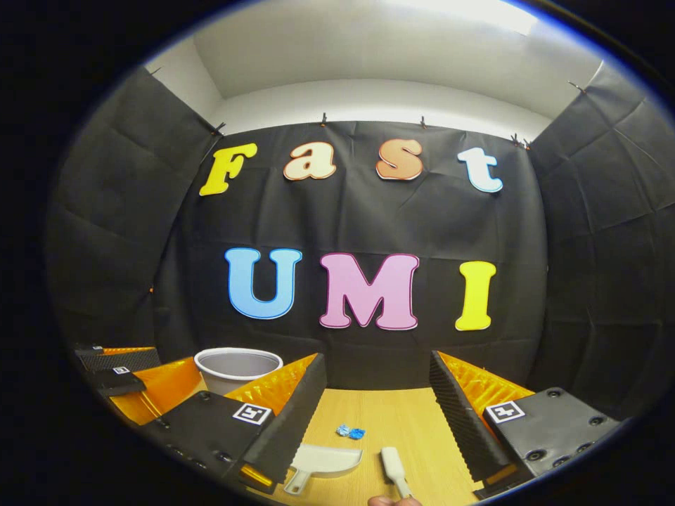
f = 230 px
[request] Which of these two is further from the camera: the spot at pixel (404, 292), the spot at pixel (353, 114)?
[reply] The spot at pixel (353, 114).
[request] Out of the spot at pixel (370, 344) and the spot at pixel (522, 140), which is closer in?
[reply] The spot at pixel (370, 344).
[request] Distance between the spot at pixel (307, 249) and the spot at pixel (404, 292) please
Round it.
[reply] Approximately 40 centimeters.
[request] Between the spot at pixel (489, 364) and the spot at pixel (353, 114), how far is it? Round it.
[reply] Approximately 151 centimeters.
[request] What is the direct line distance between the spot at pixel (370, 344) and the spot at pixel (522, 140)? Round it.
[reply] Approximately 156 centimeters.
